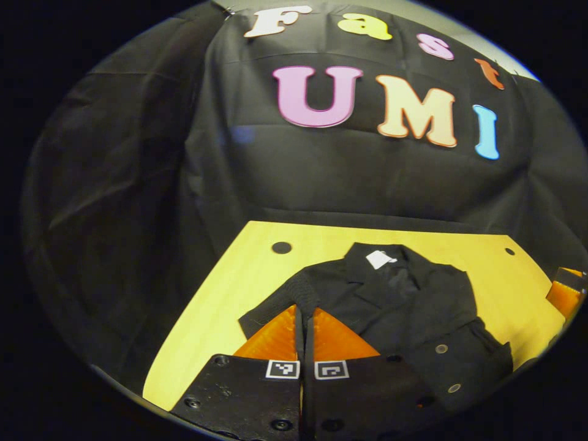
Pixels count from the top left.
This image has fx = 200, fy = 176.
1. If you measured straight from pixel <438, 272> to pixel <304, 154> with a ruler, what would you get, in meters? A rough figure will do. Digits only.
0.58
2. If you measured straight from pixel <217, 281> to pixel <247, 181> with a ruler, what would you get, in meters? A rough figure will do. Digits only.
0.50
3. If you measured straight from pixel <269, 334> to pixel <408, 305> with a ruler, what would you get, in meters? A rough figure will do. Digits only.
0.30
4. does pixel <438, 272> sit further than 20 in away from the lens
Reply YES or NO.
NO
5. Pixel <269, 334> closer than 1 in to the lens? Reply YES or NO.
NO
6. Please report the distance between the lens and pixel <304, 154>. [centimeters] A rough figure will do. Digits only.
64
